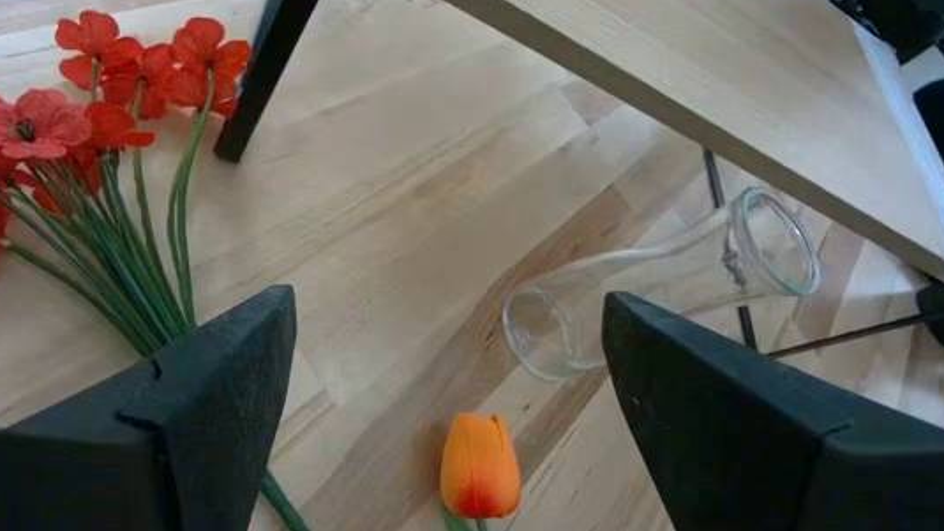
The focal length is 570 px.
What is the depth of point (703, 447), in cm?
7.8
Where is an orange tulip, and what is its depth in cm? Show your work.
Location: (479, 456)
Endpoints: (442, 465), (517, 465)
Span in the image = 517 − 442 = 75 px
True span ≈ 3.4 cm
Depth = focal length × true span ÷ span in the image = 570 × 3.4 ÷ 75 = 25.8 cm
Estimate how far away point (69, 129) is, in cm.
20.4
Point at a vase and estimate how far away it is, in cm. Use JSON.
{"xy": [741, 258], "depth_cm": 23.4}
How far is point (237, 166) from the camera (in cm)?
28.6
